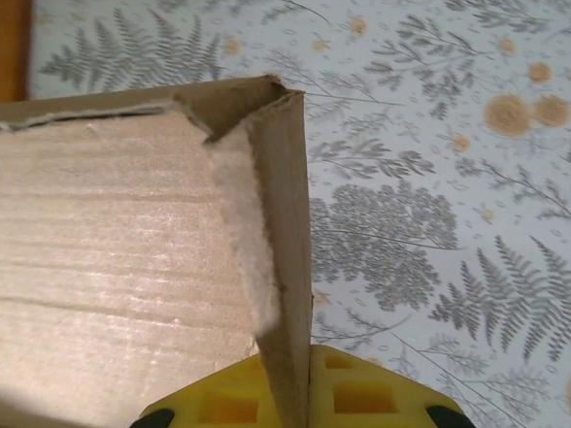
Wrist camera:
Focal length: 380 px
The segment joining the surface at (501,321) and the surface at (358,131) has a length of 19.4 centimetres.
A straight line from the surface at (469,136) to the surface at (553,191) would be 8.5 centimetres long.
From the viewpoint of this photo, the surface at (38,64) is 33.8 centimetres away.
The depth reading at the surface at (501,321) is 29.5 centimetres.
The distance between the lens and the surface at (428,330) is 29.3 centimetres.
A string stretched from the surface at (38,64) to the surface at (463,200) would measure 38.8 centimetres.
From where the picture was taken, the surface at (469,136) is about 32.7 centimetres away.
